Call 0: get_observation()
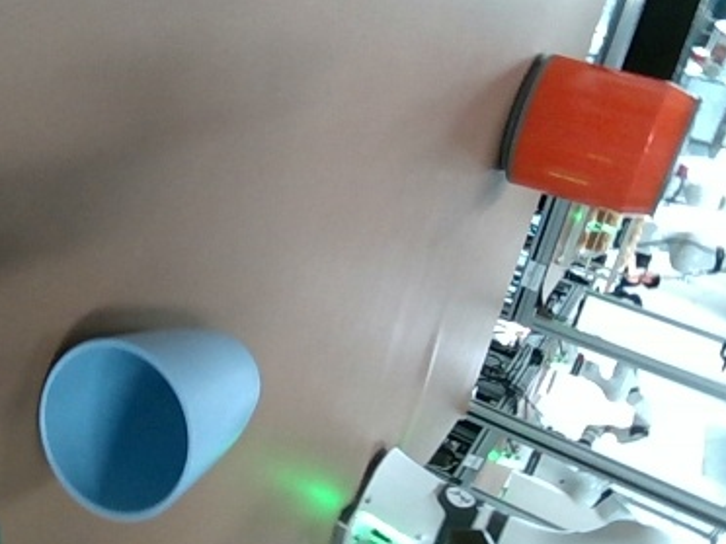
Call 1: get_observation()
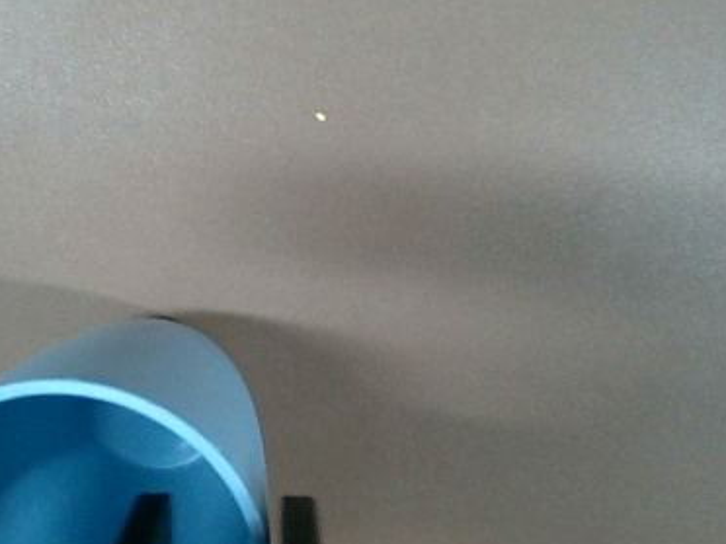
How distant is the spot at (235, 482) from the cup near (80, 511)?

roughly 3.8 inches

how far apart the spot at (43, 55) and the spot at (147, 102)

1.3 inches

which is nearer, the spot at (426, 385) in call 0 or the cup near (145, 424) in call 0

Going with the cup near (145, 424) in call 0.

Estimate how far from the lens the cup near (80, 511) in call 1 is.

8.2 inches, roughly.

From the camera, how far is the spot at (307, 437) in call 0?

I'd say 28.0 inches.

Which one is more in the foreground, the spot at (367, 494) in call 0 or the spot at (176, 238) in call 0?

It looks like the spot at (176, 238) in call 0 is nearer.

